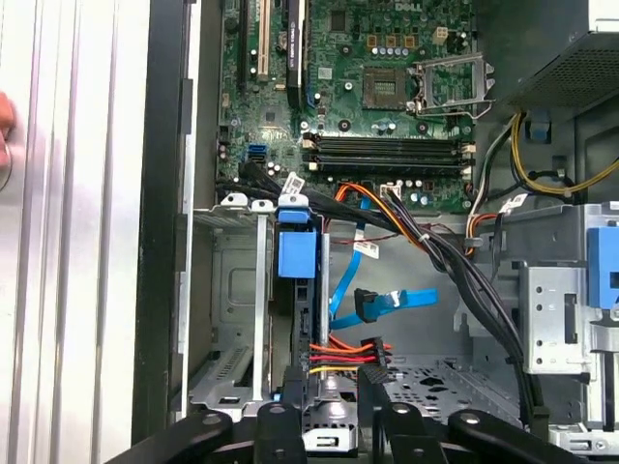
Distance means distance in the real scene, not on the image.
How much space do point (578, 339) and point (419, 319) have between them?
0.552ft

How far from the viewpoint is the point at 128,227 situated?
38.0 cm

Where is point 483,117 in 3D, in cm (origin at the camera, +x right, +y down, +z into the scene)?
(17.0, -11.5, 36.9)

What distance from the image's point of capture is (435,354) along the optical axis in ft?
1.23

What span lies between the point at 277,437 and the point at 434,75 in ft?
1.21

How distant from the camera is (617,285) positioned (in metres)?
0.21

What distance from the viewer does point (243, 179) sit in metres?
0.33

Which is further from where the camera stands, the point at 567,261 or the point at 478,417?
the point at 567,261

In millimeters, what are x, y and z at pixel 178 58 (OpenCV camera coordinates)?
(-70, -97, 209)

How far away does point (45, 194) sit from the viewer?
0.38 meters

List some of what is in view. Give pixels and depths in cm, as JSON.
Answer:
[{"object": "disk", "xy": [295, 253], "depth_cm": 22.0}]

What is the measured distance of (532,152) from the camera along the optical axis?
0.38 m

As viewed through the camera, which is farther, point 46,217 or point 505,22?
point 46,217

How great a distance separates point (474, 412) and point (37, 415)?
42.1 cm

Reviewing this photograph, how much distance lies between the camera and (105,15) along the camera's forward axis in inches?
15.39

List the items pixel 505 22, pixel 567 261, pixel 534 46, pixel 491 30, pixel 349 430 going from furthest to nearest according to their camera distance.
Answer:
1. pixel 491 30
2. pixel 505 22
3. pixel 534 46
4. pixel 567 261
5. pixel 349 430

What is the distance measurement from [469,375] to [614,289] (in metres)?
0.17

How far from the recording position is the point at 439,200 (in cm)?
36.6
